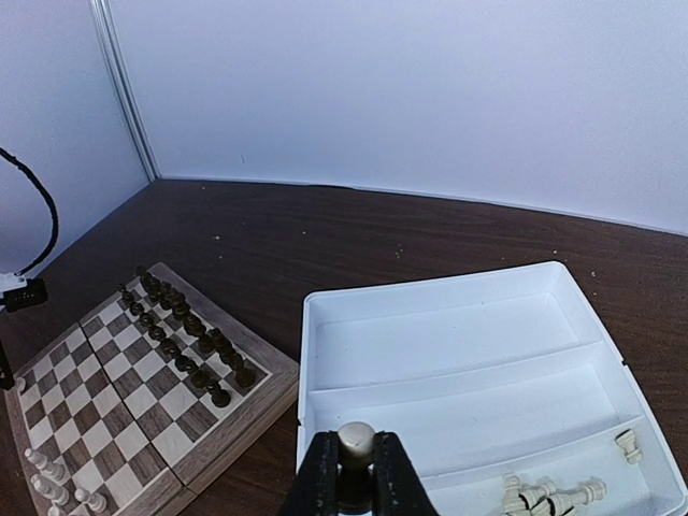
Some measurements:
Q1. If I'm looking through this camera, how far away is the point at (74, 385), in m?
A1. Depth: 0.295 metres.

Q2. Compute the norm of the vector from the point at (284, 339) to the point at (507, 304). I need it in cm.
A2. Best guess: 23.4 centimetres.

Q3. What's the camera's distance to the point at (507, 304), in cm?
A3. The camera is 35.4 centimetres from the point at (507, 304).

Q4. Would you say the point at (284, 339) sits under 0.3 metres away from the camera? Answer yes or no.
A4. no

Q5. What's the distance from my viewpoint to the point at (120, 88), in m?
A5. Maybe 0.678 metres.

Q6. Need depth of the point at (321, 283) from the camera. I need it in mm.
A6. Looks like 423 millimetres.

